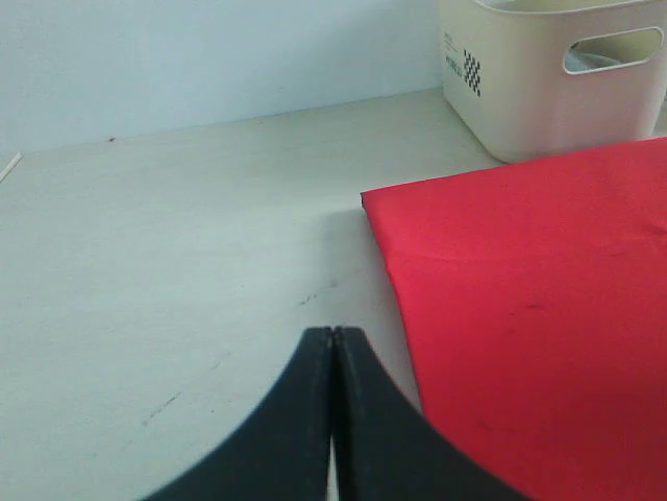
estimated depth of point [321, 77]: 63 cm
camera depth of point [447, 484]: 6 cm
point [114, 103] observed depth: 64 cm
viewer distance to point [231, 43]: 60 cm
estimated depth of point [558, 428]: 26 cm
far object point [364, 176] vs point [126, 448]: point [364, 176]
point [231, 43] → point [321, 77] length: 11 cm
